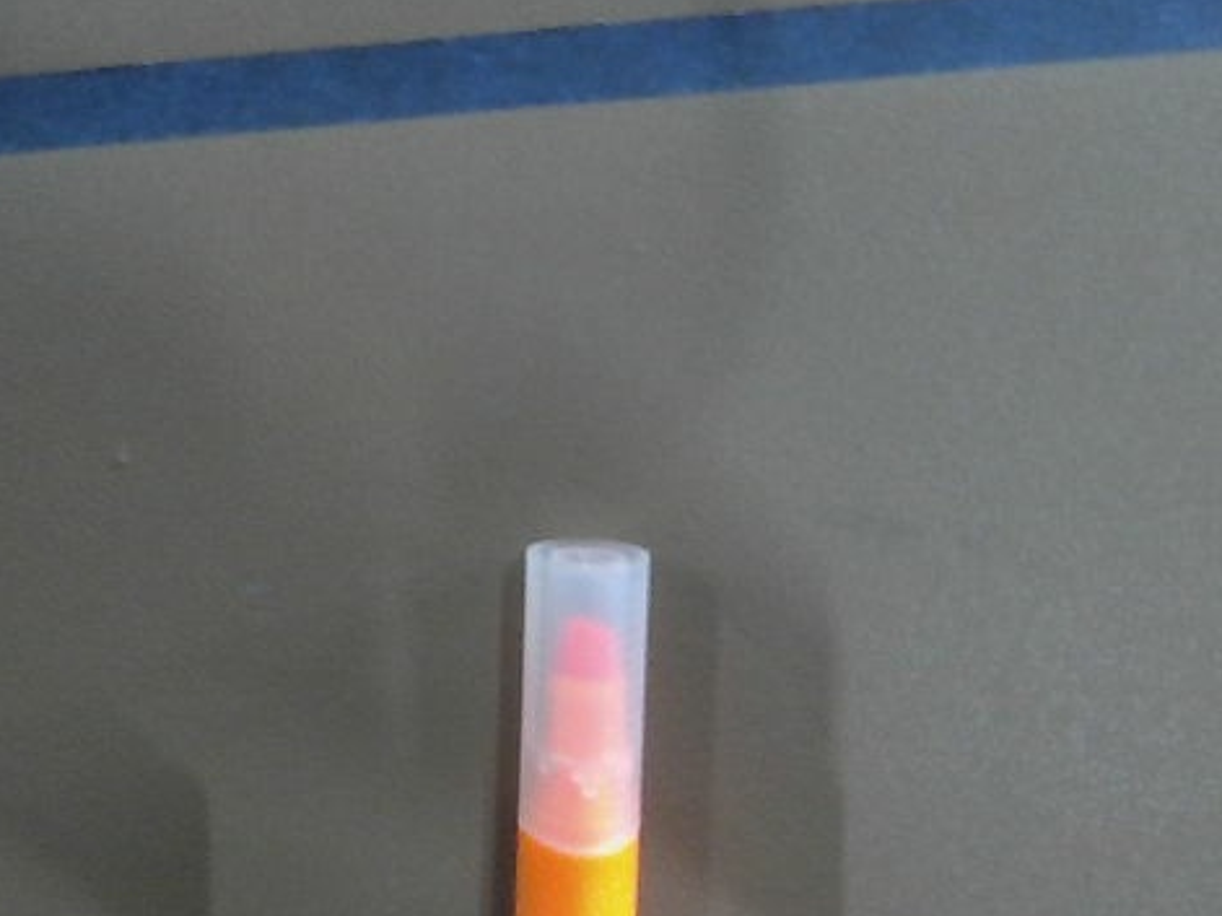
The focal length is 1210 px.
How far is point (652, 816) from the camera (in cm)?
16.0
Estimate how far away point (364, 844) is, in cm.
15.9
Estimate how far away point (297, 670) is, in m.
0.158
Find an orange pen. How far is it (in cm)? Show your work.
Position in the image: (587, 587)
Edges: (522, 739), (639, 743)
Apparent size = sqrt((639 - 522)^2 + (743 - 739)^2) = 117 px
Real size: about 1.5 cm
Depth = focal length * real size / apparent size = 1210 * 1.5 / 117 = 15.5 cm
